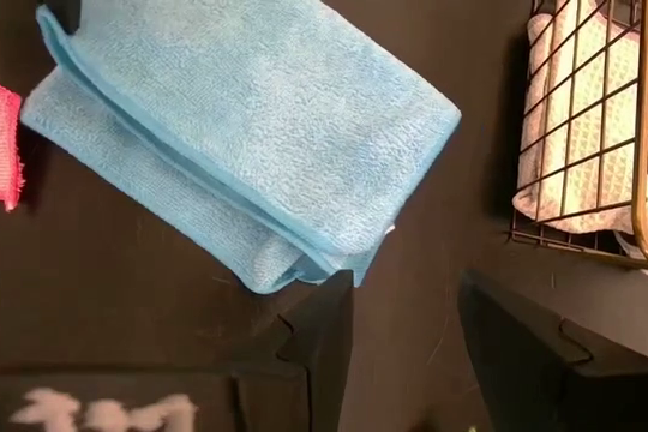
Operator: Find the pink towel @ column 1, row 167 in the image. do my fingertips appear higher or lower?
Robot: Lower
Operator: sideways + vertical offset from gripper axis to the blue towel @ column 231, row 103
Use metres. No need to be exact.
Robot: Left: 0.09 metres / up: 0.04 metres
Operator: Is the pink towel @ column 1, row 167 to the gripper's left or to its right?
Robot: Left
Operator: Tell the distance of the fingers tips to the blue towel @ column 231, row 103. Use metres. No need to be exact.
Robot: Approx. 0.16 metres
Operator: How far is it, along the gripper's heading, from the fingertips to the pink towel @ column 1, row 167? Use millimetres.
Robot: Approx. 86 millimetres
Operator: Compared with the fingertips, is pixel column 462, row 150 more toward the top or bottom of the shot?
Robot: Top
